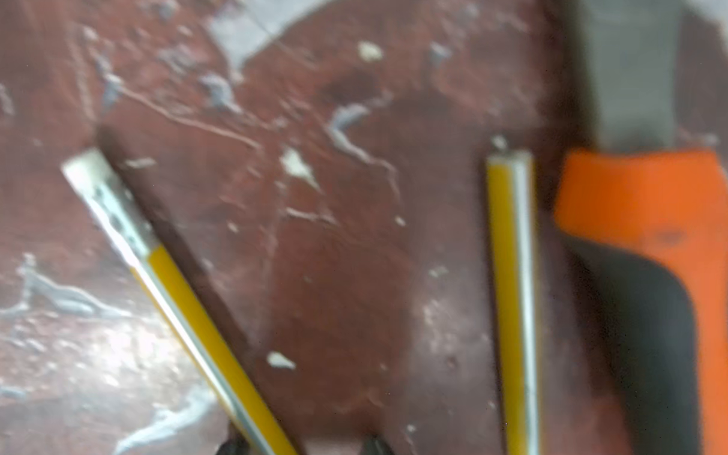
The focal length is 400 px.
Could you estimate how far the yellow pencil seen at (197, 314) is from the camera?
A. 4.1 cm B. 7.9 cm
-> B.
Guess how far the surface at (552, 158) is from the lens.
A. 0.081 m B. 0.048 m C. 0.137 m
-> A.
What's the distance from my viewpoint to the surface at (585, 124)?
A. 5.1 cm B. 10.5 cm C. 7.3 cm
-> C.
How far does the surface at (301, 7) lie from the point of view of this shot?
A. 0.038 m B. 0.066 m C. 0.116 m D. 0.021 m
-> B.
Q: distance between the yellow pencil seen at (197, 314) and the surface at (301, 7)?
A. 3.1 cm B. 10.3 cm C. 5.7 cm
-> C.
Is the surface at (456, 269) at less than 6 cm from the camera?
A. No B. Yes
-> A.
